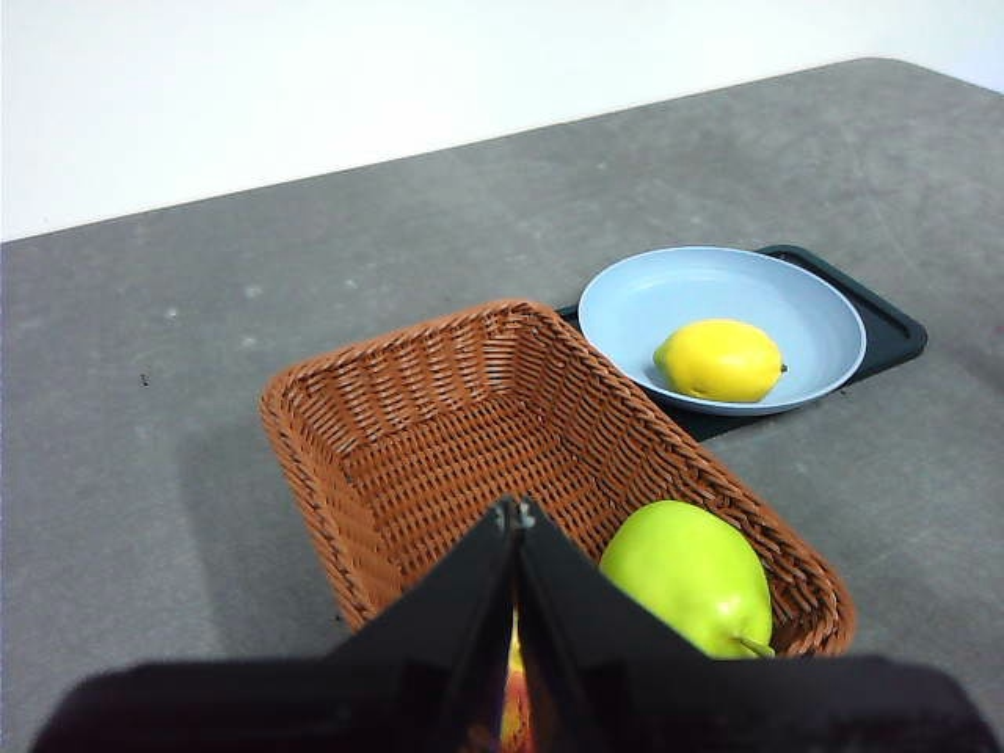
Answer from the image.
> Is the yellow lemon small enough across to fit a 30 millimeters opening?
Nope
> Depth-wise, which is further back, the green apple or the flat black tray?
The flat black tray
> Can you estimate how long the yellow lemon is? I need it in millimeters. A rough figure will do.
80 millimeters
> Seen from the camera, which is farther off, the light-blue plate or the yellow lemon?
The light-blue plate
